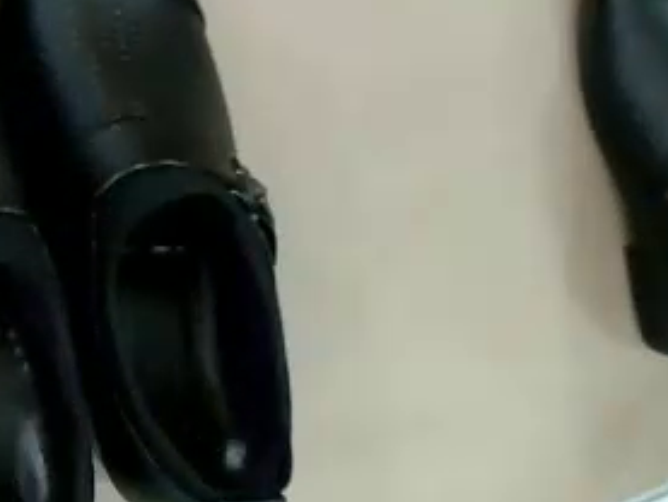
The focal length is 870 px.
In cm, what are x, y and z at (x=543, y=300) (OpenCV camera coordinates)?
(11.5, 2.5, 46.8)

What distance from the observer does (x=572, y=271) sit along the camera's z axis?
0.479m

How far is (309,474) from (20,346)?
184 mm

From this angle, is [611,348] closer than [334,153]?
No

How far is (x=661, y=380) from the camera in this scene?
1.701ft

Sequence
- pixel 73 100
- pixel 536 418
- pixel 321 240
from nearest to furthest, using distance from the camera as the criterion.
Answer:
pixel 73 100
pixel 321 240
pixel 536 418

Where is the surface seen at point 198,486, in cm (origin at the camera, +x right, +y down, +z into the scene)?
(-4.4, 7.6, 27.6)

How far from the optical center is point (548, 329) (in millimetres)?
470

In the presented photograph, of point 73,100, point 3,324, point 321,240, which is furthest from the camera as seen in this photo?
point 321,240

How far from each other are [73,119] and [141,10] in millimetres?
57

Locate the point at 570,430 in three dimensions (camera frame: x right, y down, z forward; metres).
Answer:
(0.135, 0.099, 0.478)

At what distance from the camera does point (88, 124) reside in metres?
0.276

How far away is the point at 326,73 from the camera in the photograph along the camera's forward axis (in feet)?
1.333

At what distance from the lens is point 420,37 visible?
0.433 metres

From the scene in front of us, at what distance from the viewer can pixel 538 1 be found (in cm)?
47.4

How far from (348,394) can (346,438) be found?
0.021 meters

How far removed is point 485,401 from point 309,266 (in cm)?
12.4

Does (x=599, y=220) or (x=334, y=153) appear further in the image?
(x=599, y=220)

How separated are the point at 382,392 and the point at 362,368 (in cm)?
1.6

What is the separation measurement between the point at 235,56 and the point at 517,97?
0.533 feet

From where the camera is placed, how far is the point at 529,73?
0.468m

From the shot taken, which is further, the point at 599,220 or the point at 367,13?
the point at 599,220

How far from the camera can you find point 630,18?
0.468m
